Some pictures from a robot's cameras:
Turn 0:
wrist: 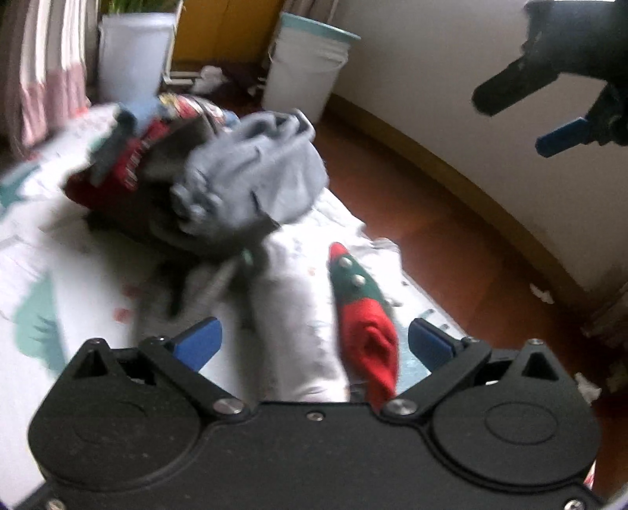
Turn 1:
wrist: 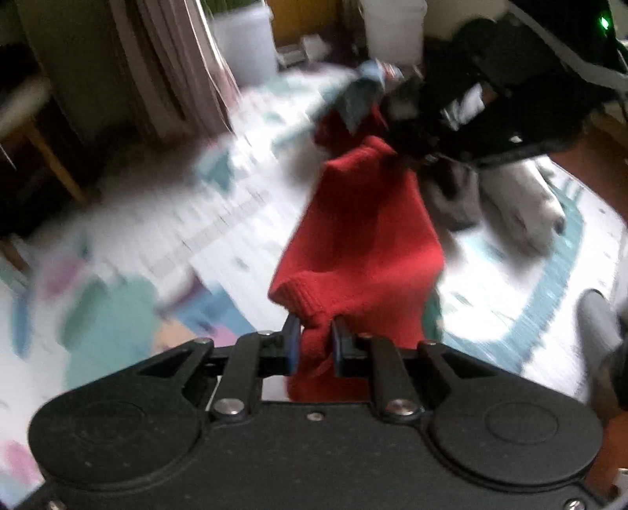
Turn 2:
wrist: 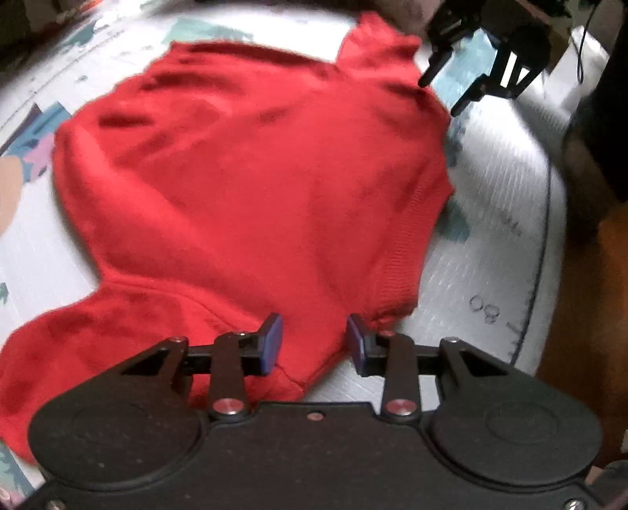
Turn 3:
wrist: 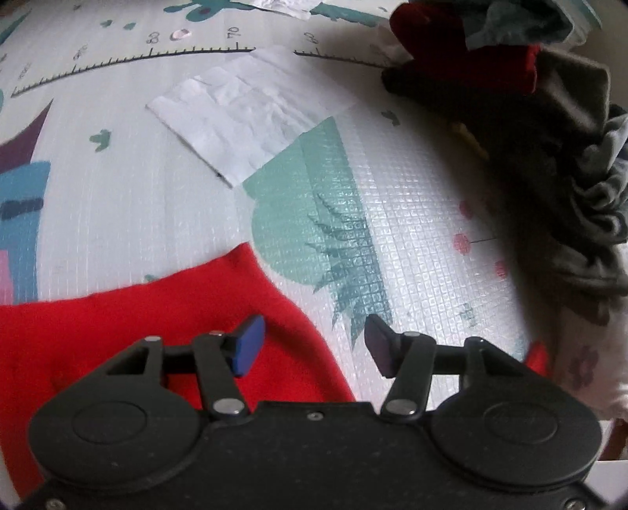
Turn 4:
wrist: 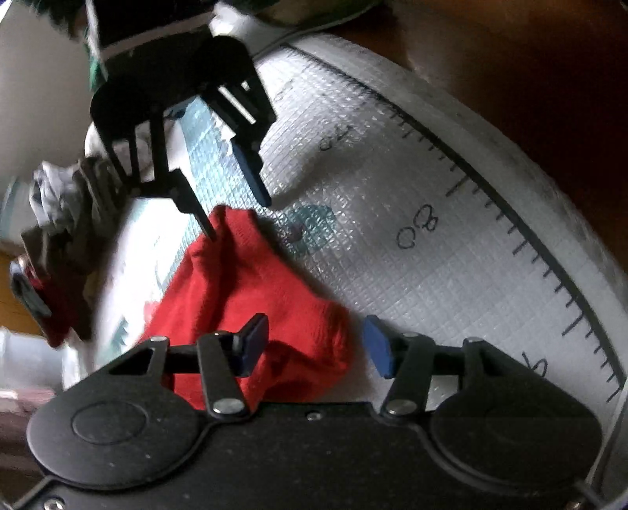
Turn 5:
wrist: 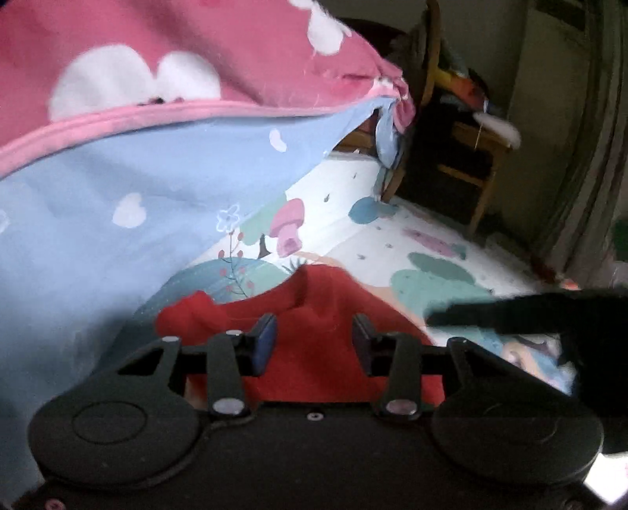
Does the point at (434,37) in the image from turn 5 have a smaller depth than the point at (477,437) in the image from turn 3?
No

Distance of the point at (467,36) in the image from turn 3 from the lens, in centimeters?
20.6 centimetres

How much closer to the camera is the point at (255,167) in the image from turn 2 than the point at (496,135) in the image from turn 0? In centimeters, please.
70.5 centimetres

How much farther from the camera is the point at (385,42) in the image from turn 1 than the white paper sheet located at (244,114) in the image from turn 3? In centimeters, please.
86.9 centimetres

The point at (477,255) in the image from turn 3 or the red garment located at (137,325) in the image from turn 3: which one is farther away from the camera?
The point at (477,255) in the image from turn 3

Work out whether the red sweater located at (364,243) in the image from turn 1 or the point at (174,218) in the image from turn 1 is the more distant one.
The point at (174,218) in the image from turn 1

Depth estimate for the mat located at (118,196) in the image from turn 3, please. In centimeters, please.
17.8 centimetres

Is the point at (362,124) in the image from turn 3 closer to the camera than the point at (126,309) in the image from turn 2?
No

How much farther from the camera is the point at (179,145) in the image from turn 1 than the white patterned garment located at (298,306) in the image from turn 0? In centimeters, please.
57.5 centimetres

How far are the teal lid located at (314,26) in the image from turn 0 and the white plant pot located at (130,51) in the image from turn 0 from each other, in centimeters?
71.0 centimetres

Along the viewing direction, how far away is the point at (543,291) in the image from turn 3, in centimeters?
28.1 centimetres

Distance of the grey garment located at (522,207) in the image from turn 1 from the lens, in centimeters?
45.9 centimetres

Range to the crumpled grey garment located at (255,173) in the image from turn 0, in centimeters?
35.6 centimetres

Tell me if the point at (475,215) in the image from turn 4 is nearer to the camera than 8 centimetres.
No

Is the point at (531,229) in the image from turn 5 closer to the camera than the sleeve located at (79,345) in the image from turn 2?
No

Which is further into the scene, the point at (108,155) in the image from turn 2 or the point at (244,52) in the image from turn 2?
The point at (244,52) in the image from turn 2

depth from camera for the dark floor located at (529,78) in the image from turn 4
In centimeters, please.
13.0 centimetres

